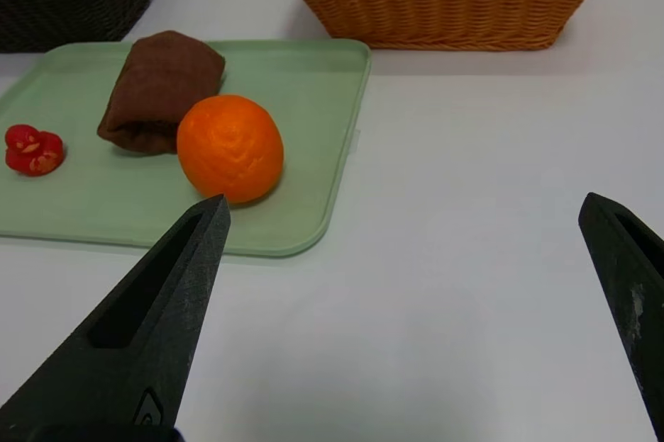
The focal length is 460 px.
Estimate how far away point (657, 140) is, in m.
0.356
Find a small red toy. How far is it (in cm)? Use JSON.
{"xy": [33, 146], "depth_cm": 37.9}
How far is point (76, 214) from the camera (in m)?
0.366
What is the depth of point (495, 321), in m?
0.277
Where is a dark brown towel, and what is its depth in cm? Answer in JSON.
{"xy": [172, 70], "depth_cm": 38.3}
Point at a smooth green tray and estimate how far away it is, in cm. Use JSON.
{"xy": [115, 195], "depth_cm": 37.4}
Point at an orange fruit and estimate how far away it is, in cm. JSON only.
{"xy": [228, 137], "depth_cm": 30.5}
